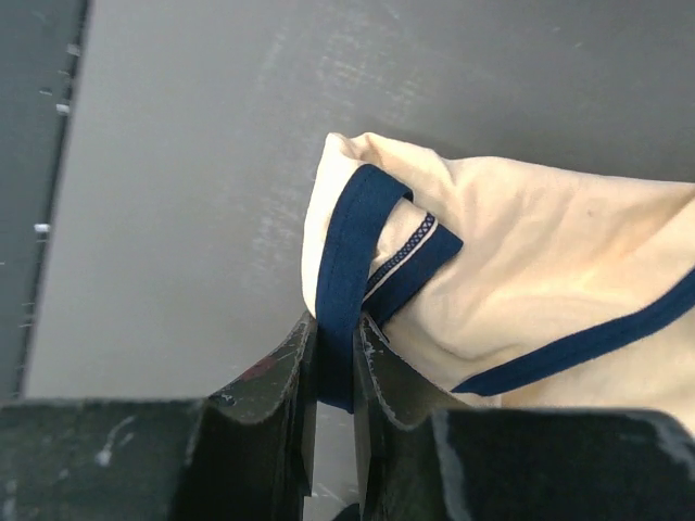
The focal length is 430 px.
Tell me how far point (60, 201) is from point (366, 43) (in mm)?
142

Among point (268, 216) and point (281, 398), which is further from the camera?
point (268, 216)

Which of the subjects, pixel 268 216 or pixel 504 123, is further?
pixel 268 216

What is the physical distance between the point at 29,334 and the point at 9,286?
25 mm

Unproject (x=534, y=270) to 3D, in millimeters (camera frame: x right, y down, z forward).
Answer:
(56, 2, 127)

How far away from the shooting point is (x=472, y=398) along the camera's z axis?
139mm

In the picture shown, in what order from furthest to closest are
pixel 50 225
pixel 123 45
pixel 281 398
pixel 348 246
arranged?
1. pixel 50 225
2. pixel 123 45
3. pixel 348 246
4. pixel 281 398

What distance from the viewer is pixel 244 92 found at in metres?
0.151

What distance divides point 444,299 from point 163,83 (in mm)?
128

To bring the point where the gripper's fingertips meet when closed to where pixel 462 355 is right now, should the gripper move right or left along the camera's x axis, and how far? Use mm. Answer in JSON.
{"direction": "right", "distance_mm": 40}

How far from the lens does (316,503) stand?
0.630ft

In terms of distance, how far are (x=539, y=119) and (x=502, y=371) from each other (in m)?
0.080

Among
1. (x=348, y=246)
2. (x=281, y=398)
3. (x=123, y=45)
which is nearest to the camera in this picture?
(x=281, y=398)

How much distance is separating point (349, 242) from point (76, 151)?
127 mm

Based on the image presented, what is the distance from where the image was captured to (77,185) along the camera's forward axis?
17.5cm

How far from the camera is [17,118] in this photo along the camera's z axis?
0.559 feet

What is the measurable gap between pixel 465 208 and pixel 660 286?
5.9cm

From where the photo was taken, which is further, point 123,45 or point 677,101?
point 123,45

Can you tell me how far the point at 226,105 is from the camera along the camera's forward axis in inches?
6.05

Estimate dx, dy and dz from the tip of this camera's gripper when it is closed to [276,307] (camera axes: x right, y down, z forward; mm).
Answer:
(-25, -3, 22)

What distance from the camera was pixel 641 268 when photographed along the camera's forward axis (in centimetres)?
12.0

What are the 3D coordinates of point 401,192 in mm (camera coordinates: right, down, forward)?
(16, -21, 124)

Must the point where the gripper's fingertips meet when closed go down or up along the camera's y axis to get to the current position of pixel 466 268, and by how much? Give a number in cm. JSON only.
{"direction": "up", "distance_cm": 1.9}

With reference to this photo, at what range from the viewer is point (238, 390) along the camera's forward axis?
0.081m

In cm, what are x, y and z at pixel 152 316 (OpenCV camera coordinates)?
(-8.5, 2.3, 18.5)

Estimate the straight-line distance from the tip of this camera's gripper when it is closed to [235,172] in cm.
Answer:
6.8

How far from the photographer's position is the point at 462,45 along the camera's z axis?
0.435ft
